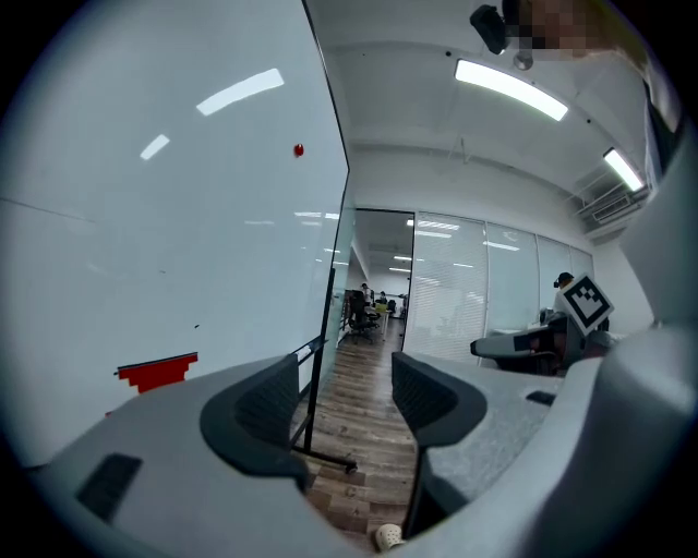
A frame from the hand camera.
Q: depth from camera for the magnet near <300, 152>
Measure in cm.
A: 34 centimetres
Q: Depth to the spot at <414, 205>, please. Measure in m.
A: 2.19 metres
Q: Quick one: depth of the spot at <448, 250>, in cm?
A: 205 centimetres
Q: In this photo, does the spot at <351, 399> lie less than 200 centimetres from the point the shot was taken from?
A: yes
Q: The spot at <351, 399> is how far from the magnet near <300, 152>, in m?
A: 1.88 metres
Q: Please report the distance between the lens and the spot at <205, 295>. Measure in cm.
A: 18 centimetres
